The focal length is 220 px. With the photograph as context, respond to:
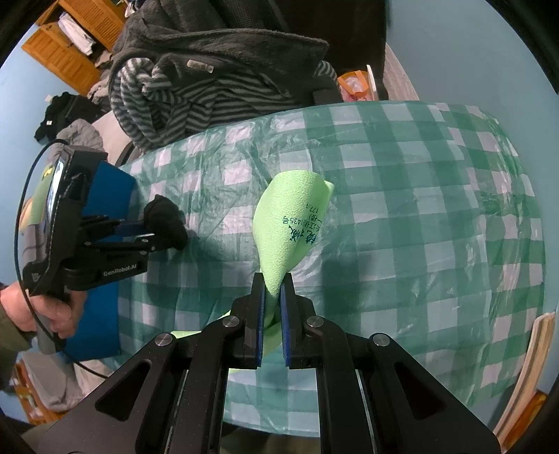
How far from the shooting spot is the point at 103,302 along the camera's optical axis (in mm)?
227

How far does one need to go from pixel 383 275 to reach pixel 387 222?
0.05 m

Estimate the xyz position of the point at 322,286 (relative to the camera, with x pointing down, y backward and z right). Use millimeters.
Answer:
(56, -191, 48)

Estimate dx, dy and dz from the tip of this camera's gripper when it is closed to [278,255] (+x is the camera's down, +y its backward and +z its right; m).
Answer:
(-0.021, 0.012, 0.003)

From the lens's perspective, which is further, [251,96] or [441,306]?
[251,96]

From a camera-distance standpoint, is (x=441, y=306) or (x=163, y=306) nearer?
(x=441, y=306)

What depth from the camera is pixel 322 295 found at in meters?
0.19

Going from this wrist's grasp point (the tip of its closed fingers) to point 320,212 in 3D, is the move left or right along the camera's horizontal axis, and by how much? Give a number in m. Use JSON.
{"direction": "right", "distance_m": 0.028}

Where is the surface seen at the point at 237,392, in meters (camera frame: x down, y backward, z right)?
(0.183, -0.183, -0.036)

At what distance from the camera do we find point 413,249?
0.17 m

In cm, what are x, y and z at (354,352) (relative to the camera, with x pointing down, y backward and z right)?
(4.5, -6.3, 3.0)

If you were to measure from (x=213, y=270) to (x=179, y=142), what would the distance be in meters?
0.21

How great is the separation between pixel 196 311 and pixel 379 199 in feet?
0.75

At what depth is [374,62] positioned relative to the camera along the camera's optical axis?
0.69 m

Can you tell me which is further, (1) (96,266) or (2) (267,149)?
(2) (267,149)

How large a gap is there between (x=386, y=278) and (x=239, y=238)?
0.15 meters

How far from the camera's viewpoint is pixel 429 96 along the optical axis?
0.41 metres

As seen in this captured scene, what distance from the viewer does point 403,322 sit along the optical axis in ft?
0.52

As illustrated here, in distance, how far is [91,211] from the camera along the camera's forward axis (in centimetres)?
22.0

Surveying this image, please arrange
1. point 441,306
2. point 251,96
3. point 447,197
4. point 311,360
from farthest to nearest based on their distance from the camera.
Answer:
point 251,96 > point 447,197 > point 441,306 > point 311,360

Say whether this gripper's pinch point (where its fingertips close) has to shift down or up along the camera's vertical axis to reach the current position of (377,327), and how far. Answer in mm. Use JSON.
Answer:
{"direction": "down", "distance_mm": 57}

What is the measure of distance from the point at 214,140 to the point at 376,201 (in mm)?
218

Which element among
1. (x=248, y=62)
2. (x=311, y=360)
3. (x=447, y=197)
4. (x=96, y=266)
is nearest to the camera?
(x=311, y=360)

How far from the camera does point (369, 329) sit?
16.7 centimetres

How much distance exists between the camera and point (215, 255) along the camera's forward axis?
0.23 metres

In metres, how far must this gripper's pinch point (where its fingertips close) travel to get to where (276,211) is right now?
0.04

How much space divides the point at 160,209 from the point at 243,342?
20.3cm
